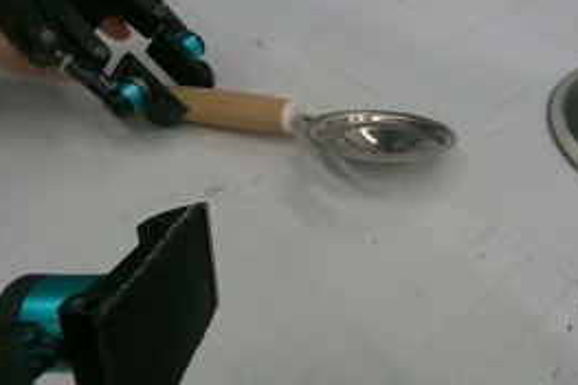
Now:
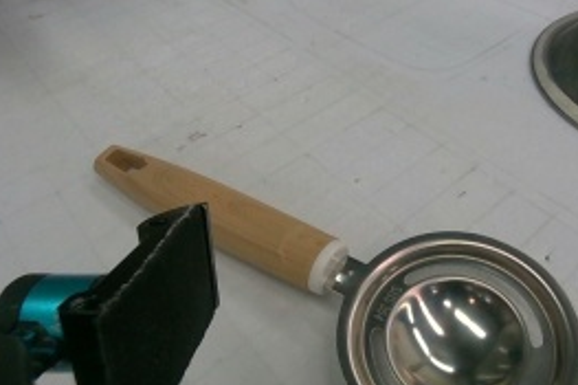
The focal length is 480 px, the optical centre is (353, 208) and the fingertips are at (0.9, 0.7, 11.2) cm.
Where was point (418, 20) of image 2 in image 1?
[434, 70]
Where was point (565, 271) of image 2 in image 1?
out of view
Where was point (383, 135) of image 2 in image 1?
[400, 192]
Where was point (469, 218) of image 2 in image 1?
[488, 284]
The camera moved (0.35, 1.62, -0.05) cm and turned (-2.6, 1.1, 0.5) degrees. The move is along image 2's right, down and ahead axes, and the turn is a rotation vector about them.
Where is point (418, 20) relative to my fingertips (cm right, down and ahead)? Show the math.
Same point in image 1: (434, 70)
Lens distortion: small
With the camera's turn undone = (434, 70) rotated by (2.6, -1.1, -0.5) degrees = (424, 46)
Disparity in y = 46 - 20 = 26 px
Pixels from centre = 46 - 208 = -162 px
Depth = (focal length · move down - pixels from centre · move ahead) / disparity = (480 · 1.62 - (-162) · (-0.05)) / 26 = (777.6 - 8.1) / 26 = 769.5 / 26 = 29.6 cm
Right of the camera = (x - centre x) · depth / focal length = (418 - 353) · 29.6 / 480 = 4.0 cm
Down from the camera = (y - centre y) · depth / focal length = (20 - 208) · 29.6 / 480 = -11.6 cm
Offset = (right, down, depth) - fingertips = (4.0, -11.6, 29.6) - (0.9, 0.7, 11.2) = (3.1, -12.3, 18.4) cm
Between the fingers? no
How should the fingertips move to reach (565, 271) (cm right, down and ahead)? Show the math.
Same point in image 1: out of view, so can't triangulate
Estimated depth ≈ 17.1 cm
Right of the camera = (x - centre x) · depth / focal length = (565 - 353) · 17.1 / 480 = 7.6 cm
Down from the camera = (y - centre y) · depth / focal length = (271 - 208) · 17.1 / 480 = 2.2 cm
Offset = (right, down, depth) - fingertips = (7.6, 2.2, 17.1) - (0.9, 0.7, 11.2) = (6.7, 1.5, 5.9) cm
Between the fingers? no
